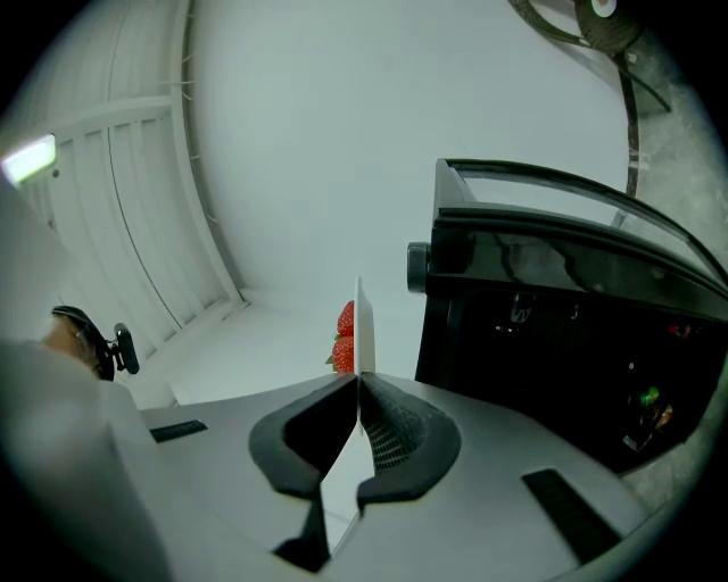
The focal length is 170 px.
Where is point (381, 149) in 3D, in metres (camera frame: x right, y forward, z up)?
(0.077, 0.608, 0.589)

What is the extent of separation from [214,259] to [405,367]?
5.825ft

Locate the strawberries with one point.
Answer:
(345, 330)

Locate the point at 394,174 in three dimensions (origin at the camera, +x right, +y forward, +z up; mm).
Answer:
(132, 651, 489)

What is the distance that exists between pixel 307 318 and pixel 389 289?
66.1cm

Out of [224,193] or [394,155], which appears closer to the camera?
[394,155]

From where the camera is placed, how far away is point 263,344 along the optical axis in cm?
105.2

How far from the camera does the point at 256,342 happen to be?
3.542ft

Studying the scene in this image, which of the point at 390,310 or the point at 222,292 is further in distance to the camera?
the point at 222,292

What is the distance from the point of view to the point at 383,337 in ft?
3.15

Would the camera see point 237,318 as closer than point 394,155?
No

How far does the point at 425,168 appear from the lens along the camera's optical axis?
59.8 cm

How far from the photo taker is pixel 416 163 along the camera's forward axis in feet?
1.96

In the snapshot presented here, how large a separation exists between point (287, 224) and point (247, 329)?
905mm

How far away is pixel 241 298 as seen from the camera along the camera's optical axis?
1585mm

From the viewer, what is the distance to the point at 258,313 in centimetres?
139.4

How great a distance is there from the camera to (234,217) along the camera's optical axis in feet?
3.62

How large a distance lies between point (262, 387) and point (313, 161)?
1208 millimetres
